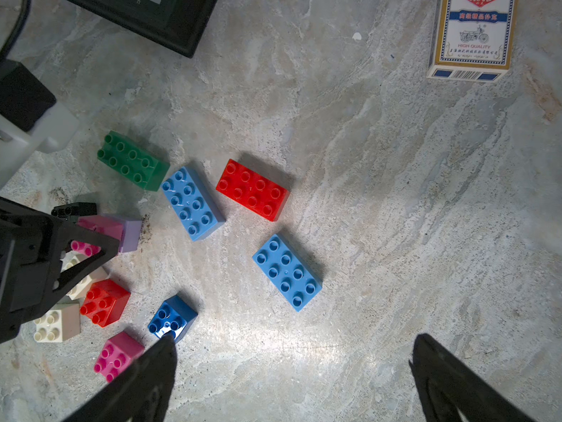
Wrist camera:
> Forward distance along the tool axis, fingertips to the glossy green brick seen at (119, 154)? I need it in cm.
17.7 centimeters
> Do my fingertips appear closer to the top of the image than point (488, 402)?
Yep
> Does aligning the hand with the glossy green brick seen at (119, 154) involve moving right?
Nope
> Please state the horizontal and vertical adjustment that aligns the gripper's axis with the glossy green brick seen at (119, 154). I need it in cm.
Left 17.6 centimeters, up 2.7 centimeters
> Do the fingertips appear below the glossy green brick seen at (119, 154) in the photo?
Yep
